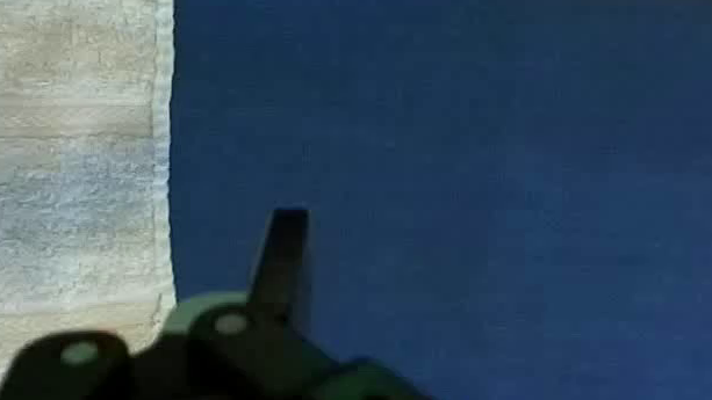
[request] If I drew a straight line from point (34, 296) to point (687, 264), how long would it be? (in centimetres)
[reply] 33.3
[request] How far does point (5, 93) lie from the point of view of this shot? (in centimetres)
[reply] 35.0
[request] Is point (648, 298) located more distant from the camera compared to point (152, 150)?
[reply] Yes
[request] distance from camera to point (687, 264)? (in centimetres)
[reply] 46.6
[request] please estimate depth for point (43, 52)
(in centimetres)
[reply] 34.9
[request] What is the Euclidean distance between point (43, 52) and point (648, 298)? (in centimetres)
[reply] 33.3
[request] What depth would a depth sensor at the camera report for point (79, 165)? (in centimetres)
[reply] 36.8
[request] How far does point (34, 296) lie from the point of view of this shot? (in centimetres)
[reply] 38.2
